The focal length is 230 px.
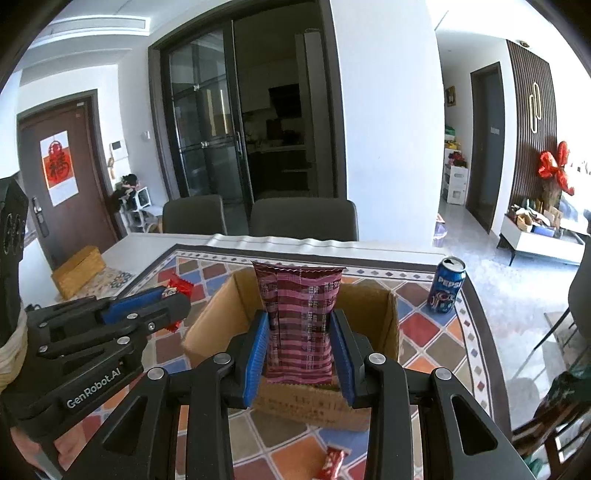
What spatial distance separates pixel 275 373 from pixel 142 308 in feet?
0.290

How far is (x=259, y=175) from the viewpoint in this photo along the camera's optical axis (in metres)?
3.501

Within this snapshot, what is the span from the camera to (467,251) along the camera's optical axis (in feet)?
5.958

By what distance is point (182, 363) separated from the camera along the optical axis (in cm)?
35.7

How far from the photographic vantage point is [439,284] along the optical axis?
1.224 ft

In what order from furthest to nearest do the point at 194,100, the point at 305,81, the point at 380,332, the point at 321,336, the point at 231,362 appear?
the point at 194,100 > the point at 305,81 > the point at 380,332 > the point at 321,336 > the point at 231,362

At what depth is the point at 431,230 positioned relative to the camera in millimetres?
1322

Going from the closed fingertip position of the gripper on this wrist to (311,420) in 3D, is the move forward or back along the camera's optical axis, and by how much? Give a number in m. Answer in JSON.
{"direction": "forward", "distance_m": 0.106}

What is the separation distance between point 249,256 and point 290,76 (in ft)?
10.370

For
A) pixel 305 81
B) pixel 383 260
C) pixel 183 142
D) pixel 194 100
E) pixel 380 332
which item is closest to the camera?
pixel 380 332

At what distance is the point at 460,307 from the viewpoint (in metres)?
0.405

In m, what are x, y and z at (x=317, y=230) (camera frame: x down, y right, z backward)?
(-0.076, 0.060, -0.739)

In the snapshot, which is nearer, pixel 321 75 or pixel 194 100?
pixel 321 75

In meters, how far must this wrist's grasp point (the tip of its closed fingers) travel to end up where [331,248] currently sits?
0.552

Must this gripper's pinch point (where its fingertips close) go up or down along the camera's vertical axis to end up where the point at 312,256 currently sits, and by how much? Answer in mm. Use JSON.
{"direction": "up", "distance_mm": 32}

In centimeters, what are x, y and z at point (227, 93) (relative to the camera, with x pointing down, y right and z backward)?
(-116.7, -51.6, -129.4)

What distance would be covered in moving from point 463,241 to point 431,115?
1.580 m

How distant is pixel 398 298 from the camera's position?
1.517 ft

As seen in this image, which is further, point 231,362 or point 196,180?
point 196,180

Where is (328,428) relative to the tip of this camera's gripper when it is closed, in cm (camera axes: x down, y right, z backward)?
(20.9, 4.1, -12.1)

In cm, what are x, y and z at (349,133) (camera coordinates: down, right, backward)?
(-69.8, 29.0, -115.8)

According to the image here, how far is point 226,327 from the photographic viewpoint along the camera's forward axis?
31.8cm

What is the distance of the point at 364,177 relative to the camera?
127.7cm

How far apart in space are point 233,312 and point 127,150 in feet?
7.858

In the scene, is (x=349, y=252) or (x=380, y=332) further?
(x=349, y=252)

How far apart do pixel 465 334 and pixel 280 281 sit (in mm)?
431
